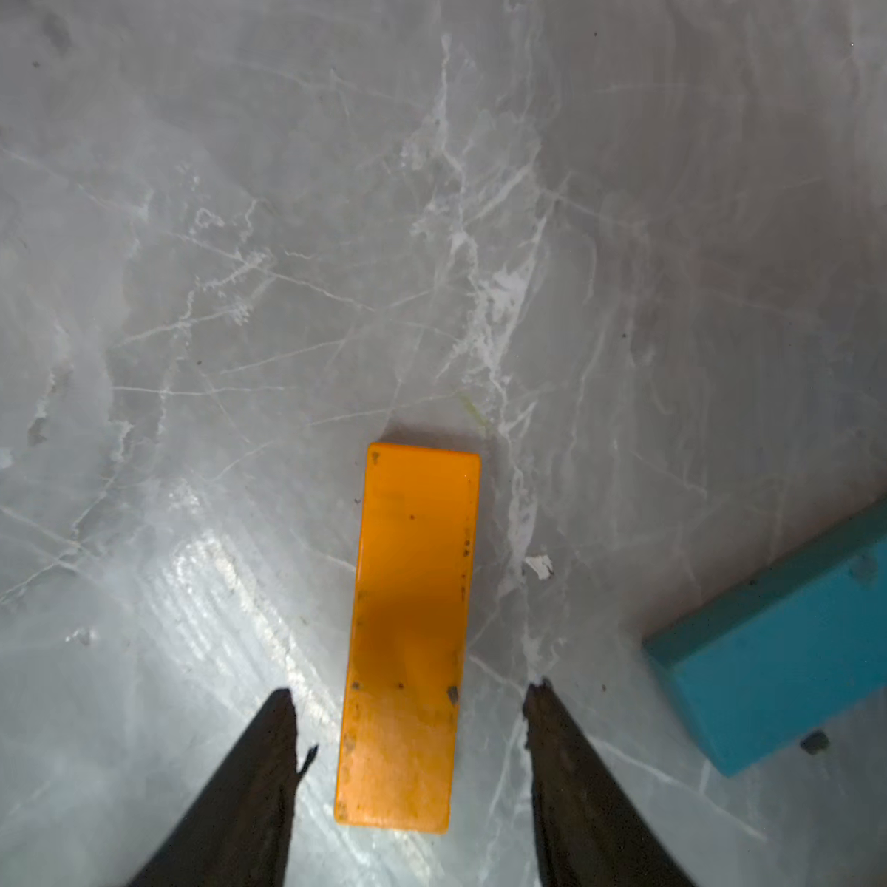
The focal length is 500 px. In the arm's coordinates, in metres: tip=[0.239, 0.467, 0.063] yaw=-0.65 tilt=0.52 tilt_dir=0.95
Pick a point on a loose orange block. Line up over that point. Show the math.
Loose orange block: at (410, 637)
Going straight down, the gripper lands at: (418, 663)
Gap right in the image ≈ -0.002 m
Gap up in the image ≈ 0.006 m
Image right, in the arm's axes = (cos(yaw), sin(yaw)) = (cos(-0.65), sin(-0.65)) = (0.796, -0.605)
Image up, in the arm's axes = (-sin(yaw), cos(yaw)) = (0.605, 0.796)
Move = gap right × image right + gap up × image up = -0.002 × (0.796, -0.605) + 0.006 × (0.605, 0.796) = (0.002, 0.006) m
New position = tip + move = (0.239, 0.467) + (0.002, 0.006) = (0.241, 0.473) m
Distance to move = √(0.002² + 0.006²) = 0.006 m
Already lined up (within 0.02 m)? 0.006 < 0.02, so yes
